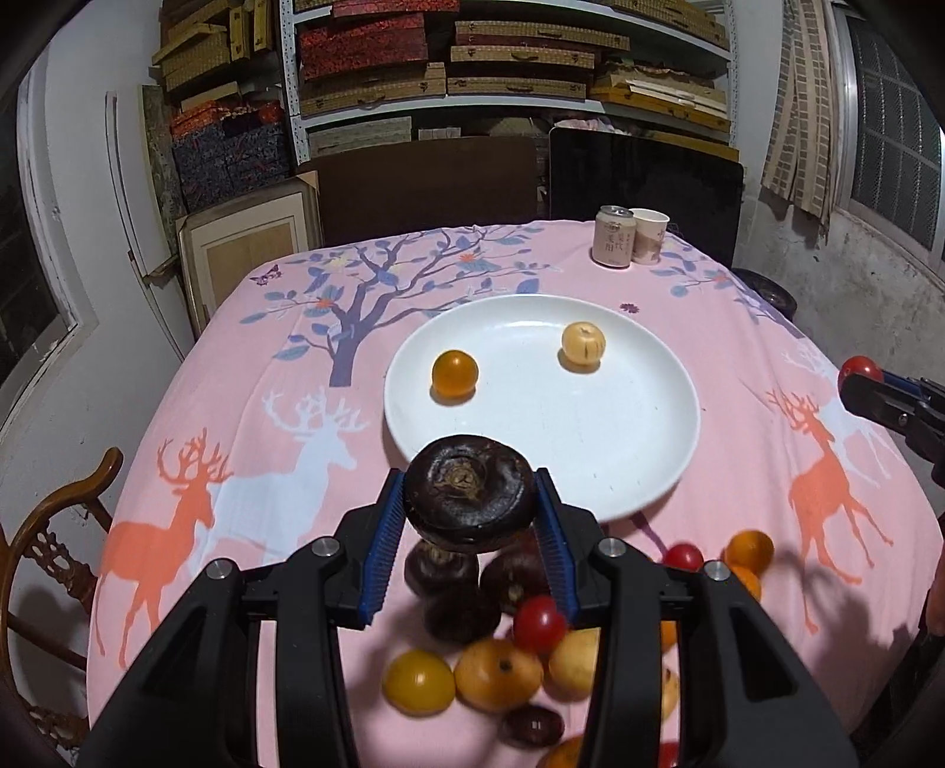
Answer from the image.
**In comparison with the orange at (749, 550), is the dark purple fruit at (460, 614) positioned left or right in the photo?**
left

**left or right: which way does the orange at (749, 550) go to reach the yellow-orange round fruit at (454, 369)?**
left

**From where the camera sits, is the orange at (749, 550) closer or farther than the white plate at (615, 433)?**
closer

**Considering only the image's vertical axis, to reach the orange at (749, 550), which way does the yellow-orange round fruit at (454, 369) need to move?**
down

**To reach the dark purple fruit at (460, 614), which vertical direction in the picture must the yellow-orange round fruit at (454, 369) travel?**
down

**Pretend the robot grabs the white plate at (615, 433) and brings it to the yellow-orange round fruit at (454, 369). Does the gripper carry it left or right in the frame?**
left

**Does the dark purple fruit at (460, 614) lie closer to the camera than the yellow-orange round fruit at (454, 369), or farther from it?**
closer

